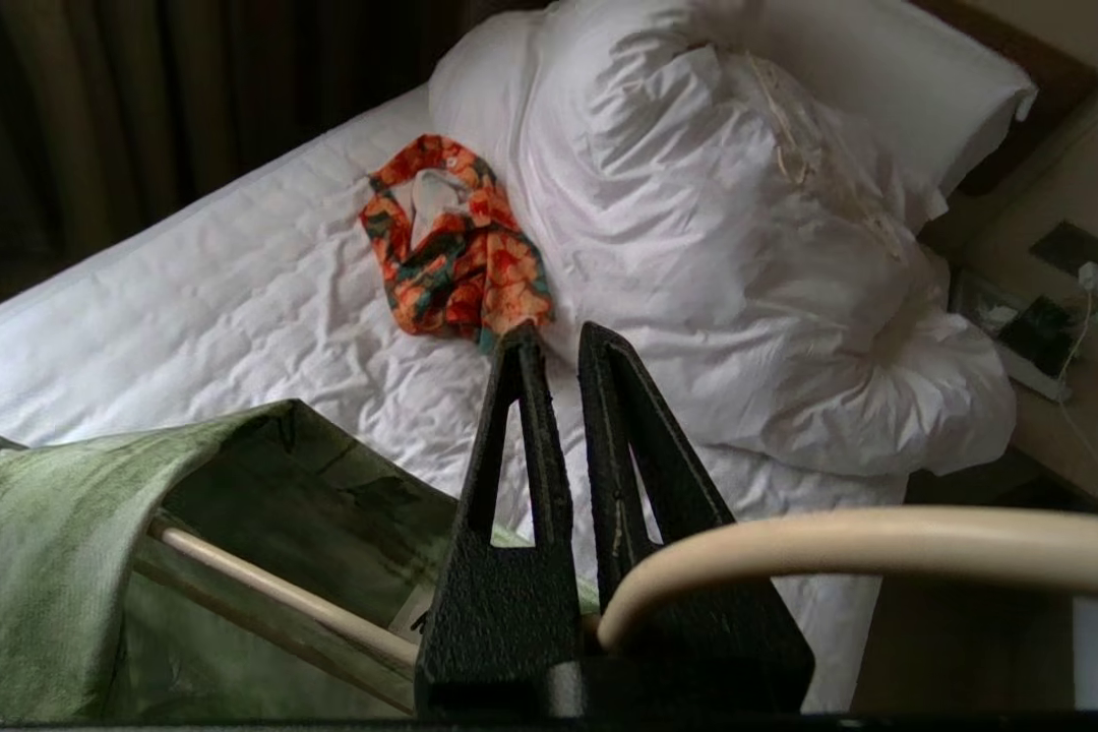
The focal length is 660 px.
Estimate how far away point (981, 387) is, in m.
1.055
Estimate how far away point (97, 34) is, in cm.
134.0
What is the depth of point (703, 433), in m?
0.964
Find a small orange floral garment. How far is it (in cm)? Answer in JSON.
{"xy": [458, 257], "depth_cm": 94.8}
